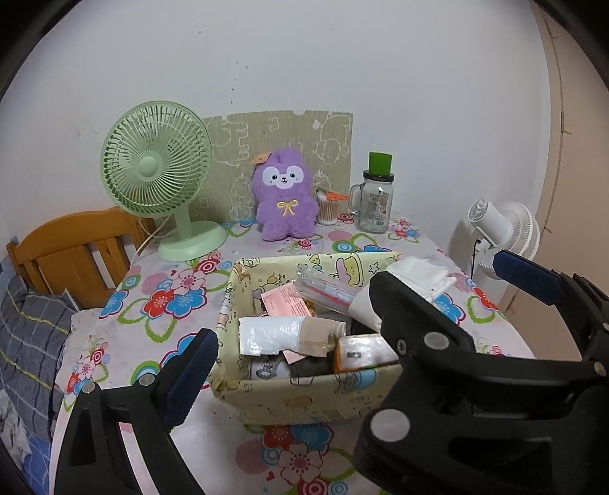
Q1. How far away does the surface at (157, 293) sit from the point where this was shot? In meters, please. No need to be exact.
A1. 0.35 m

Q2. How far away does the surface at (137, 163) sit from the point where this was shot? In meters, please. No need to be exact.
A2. 0.28 m

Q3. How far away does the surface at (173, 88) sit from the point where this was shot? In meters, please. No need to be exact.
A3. 0.37 m

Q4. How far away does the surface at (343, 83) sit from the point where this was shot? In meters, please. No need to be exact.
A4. 0.45 m

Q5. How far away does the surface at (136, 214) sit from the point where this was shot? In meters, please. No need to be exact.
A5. 0.35 m

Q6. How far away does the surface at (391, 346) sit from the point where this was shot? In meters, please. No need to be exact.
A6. 0.07 m

